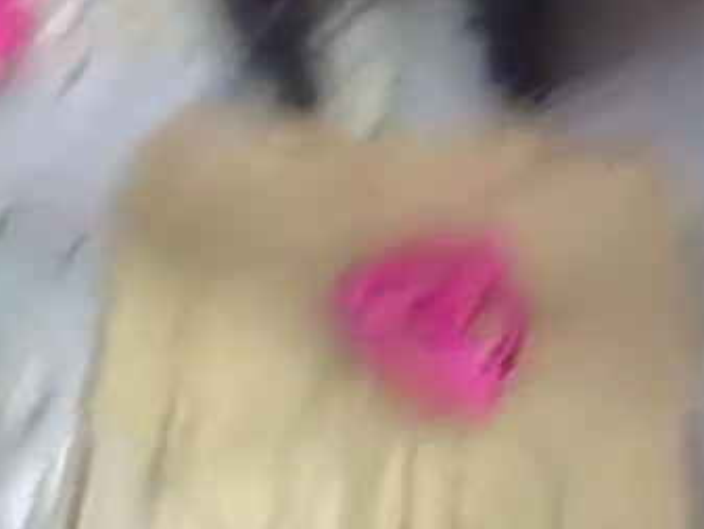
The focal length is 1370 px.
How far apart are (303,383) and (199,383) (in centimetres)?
3.1

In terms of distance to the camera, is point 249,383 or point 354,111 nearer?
point 249,383

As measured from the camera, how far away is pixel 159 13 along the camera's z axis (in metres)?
0.469

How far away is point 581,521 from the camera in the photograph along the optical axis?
38.9cm

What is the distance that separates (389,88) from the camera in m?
0.454

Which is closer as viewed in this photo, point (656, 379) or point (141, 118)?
point (656, 379)

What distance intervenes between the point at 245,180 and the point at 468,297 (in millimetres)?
78

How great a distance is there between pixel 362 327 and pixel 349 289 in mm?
12

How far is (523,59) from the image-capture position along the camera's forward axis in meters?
0.450

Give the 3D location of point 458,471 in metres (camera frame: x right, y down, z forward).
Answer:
(0.031, 0.060, 0.396)

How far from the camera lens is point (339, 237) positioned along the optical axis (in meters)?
0.417

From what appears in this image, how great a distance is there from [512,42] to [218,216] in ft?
0.369

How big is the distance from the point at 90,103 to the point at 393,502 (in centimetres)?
17.2

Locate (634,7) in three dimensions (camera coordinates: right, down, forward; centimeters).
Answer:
(9.4, -8.6, 47.0)

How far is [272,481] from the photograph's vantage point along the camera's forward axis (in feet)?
1.291

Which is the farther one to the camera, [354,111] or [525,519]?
[354,111]

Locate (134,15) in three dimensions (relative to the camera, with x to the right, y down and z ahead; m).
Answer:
(-0.075, -0.085, 0.468)

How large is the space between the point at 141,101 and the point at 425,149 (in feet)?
0.327

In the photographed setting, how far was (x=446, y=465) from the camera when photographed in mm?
397

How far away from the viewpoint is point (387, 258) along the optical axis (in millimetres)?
414

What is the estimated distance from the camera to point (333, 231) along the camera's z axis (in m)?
0.417
